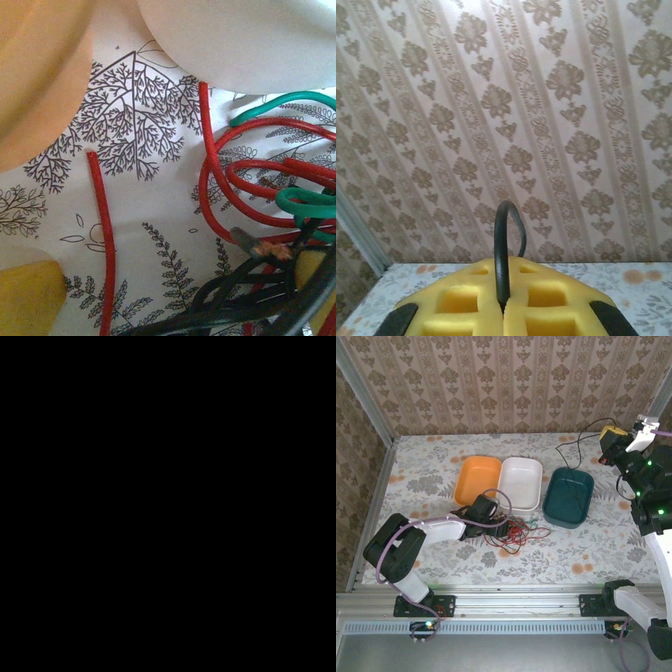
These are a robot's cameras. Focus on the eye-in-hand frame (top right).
**Need the farther of point [490, 98] and point [485, 282] from the camera.**
Point [490, 98].

**Distance of point [586, 270] from the lens?**
642 millimetres.

**Which is more close to camera, point [442, 84] or point [628, 109]?**
Point [628, 109].

**closest to cam between point [408, 220] and point [491, 163]?**
Point [491, 163].

